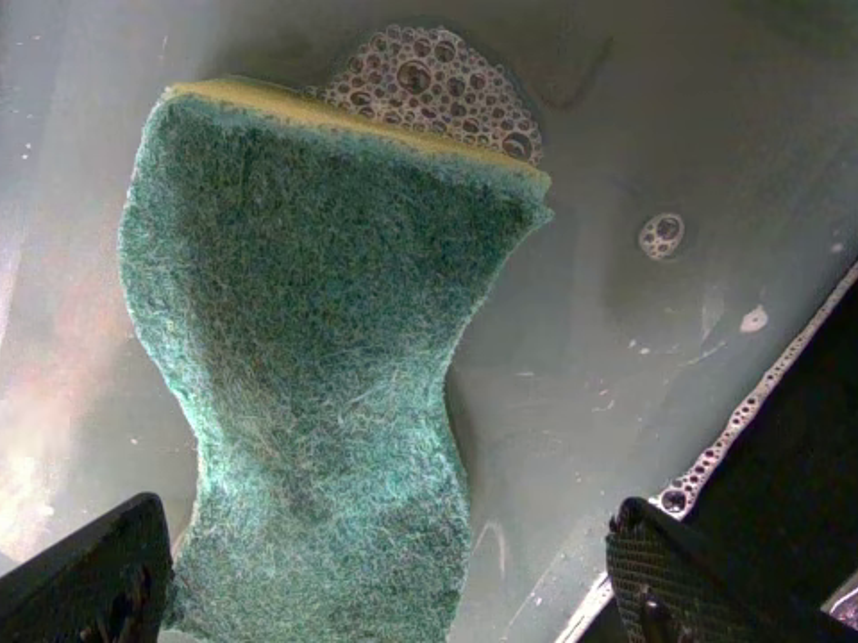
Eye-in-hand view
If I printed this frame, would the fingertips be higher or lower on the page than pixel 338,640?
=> Higher.
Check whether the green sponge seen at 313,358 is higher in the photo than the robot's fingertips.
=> Yes.
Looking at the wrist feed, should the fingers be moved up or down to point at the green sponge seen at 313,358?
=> Up.
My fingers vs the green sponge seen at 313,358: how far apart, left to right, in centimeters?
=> 1.1 centimetres to the left.
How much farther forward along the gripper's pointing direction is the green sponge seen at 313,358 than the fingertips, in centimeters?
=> 0.7 centimetres.
